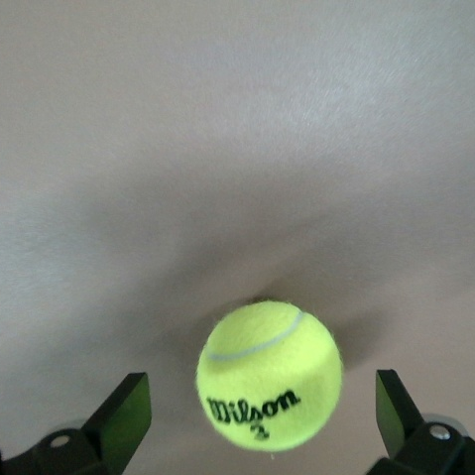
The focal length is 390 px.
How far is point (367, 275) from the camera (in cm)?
21.3
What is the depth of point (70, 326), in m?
0.21
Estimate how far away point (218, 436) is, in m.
0.23
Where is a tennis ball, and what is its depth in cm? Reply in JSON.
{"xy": [270, 361], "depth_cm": 16.1}
